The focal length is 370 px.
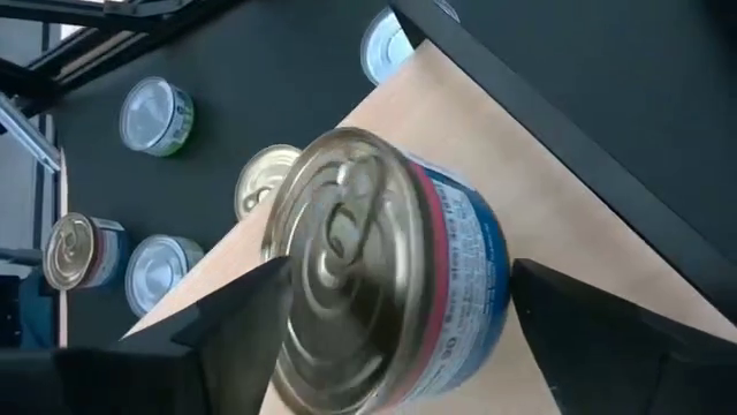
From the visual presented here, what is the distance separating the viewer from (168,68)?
1.510 feet

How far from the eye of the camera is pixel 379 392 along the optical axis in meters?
0.087

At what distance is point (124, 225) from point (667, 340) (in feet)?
1.691

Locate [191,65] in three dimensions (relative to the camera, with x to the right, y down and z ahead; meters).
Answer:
(-0.214, -0.174, 0.446)

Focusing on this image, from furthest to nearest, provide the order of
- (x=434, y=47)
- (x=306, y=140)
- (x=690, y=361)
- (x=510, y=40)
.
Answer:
1. (x=306, y=140)
2. (x=510, y=40)
3. (x=434, y=47)
4. (x=690, y=361)

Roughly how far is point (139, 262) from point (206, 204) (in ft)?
0.286

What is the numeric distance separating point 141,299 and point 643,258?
413 millimetres

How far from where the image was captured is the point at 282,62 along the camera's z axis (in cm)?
39.1

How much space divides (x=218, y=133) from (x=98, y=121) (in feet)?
0.721

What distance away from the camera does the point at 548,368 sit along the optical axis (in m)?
0.088

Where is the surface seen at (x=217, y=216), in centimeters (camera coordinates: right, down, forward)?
(-16.1, 0.6, 39.1)

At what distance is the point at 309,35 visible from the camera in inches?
15.11

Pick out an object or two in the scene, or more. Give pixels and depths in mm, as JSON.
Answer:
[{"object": "blue-and-red-labelled tin", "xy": [386, 271], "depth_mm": 89}]

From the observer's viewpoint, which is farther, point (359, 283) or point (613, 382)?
point (359, 283)

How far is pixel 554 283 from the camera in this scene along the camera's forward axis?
8.8cm

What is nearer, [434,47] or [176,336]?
[176,336]

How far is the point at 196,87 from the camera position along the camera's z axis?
0.436m

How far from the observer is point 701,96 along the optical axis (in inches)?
9.90
